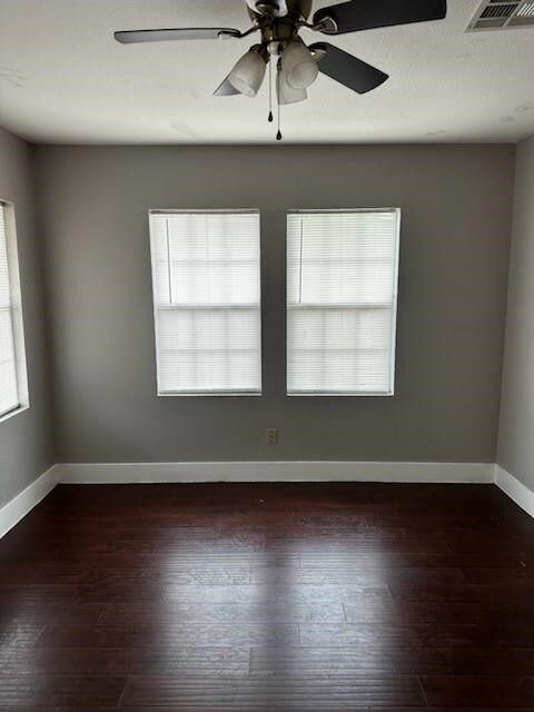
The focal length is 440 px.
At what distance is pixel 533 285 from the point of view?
123 inches

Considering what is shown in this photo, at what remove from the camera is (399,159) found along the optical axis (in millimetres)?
3322

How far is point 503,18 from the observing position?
65.2 inches

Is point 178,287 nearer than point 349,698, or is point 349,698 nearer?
point 349,698

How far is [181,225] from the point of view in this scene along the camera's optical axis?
3.40 metres

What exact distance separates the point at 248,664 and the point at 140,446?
2.05 metres

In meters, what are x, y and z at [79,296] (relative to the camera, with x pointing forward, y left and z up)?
(3.46, 1.46, 0.46)

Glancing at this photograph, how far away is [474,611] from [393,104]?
273 cm

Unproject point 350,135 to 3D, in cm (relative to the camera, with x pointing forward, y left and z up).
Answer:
(307, -58, 153)

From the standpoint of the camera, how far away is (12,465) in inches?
120

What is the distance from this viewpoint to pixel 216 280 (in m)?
3.45

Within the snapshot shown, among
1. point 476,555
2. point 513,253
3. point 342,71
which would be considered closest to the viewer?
point 342,71

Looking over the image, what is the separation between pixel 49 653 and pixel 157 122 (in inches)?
115

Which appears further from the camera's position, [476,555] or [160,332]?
[160,332]

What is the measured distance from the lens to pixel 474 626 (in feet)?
6.97

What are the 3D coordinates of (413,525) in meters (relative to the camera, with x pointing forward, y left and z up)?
(2.99, -0.99, -1.15)

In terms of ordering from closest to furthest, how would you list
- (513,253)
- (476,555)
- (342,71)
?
(342,71) < (476,555) < (513,253)

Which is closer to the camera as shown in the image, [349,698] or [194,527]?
[349,698]

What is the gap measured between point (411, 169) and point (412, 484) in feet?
8.07

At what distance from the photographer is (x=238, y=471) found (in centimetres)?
364

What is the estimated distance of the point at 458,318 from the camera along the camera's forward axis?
3.47m

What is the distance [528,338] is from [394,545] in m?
1.75

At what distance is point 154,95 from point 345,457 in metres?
2.85
